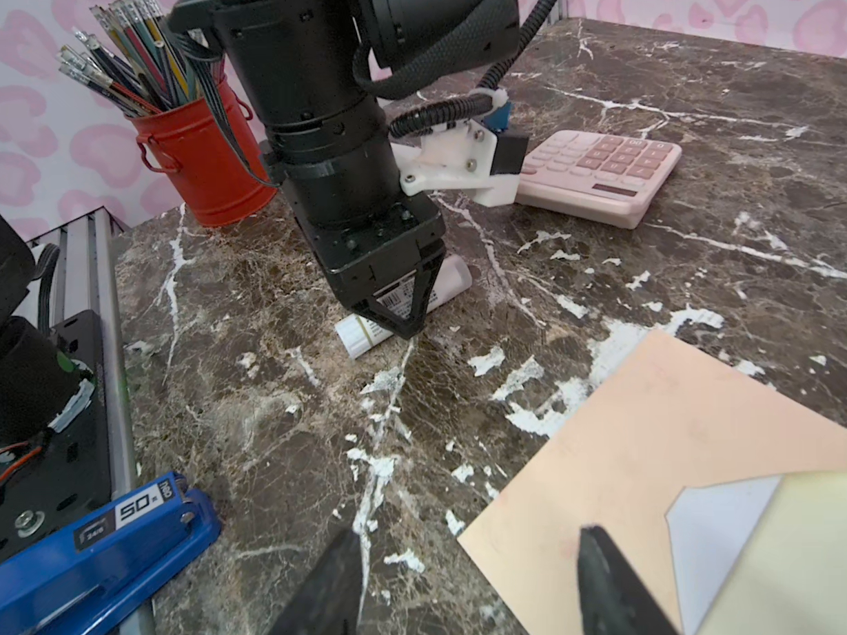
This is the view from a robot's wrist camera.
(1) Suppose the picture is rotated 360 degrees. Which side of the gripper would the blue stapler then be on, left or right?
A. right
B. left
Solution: B.
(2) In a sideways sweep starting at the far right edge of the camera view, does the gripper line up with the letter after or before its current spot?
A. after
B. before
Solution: B.
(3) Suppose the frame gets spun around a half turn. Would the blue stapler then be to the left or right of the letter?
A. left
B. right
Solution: B.
